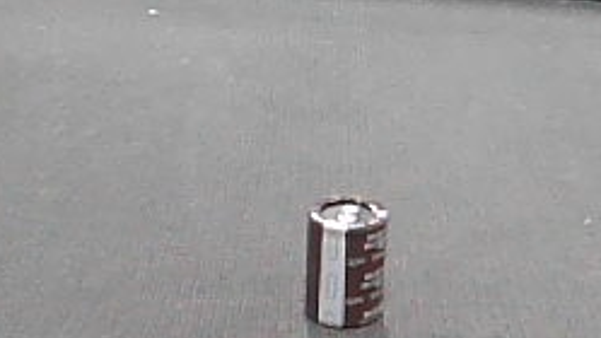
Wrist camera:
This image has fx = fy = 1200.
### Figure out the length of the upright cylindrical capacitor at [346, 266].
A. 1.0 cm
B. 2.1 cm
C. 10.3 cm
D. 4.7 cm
D

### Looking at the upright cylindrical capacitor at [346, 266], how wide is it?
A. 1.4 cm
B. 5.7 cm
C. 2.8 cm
C

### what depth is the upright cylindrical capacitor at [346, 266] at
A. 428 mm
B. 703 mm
A

